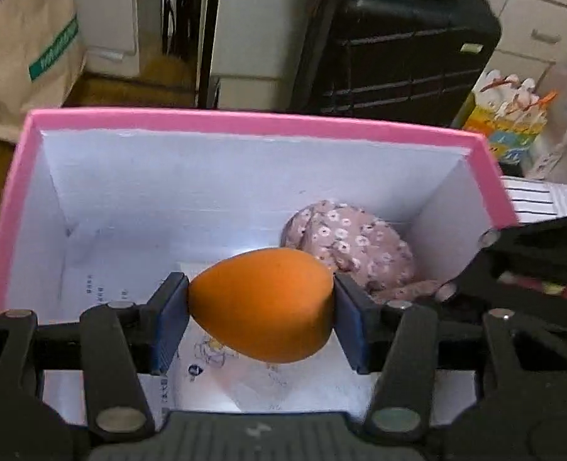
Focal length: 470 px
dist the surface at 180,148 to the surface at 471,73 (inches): 31.2
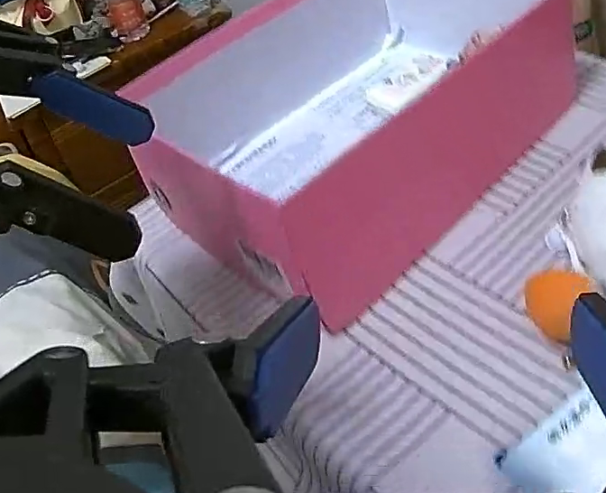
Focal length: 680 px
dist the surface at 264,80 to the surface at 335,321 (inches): 9.0
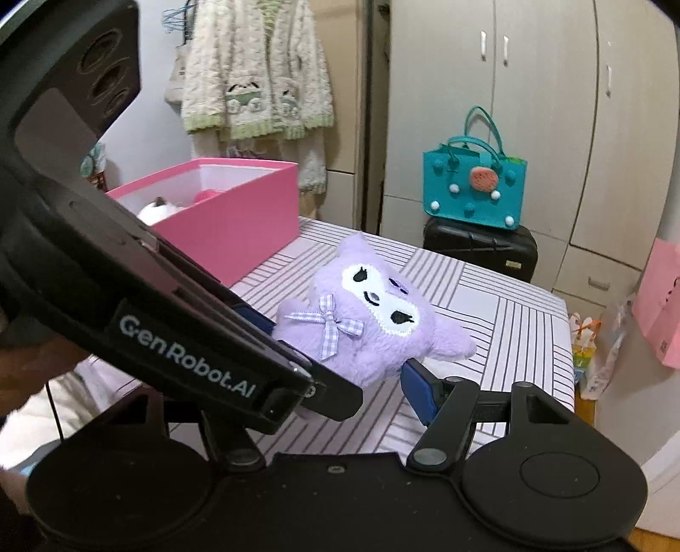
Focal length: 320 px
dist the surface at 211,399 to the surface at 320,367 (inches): 1.8
